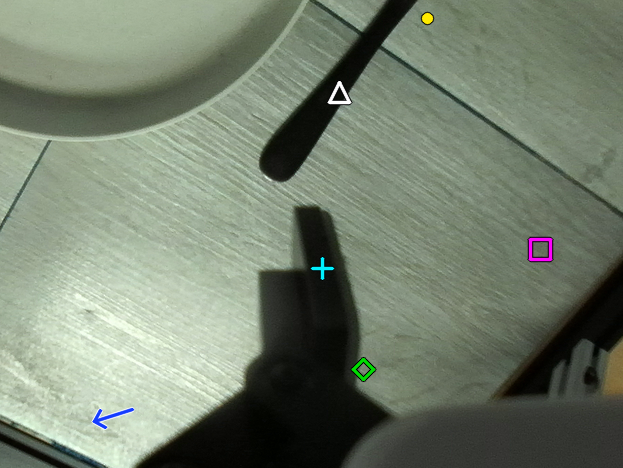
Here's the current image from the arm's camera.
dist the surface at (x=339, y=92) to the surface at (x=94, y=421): 10.0 inches
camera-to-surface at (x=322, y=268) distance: 5.0 inches
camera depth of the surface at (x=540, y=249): 17.3 inches
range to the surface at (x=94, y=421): 17.9 inches
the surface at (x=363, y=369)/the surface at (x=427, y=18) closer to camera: The surface at (x=427, y=18)
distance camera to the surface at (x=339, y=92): 15.2 inches
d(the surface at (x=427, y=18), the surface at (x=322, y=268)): 11.2 inches
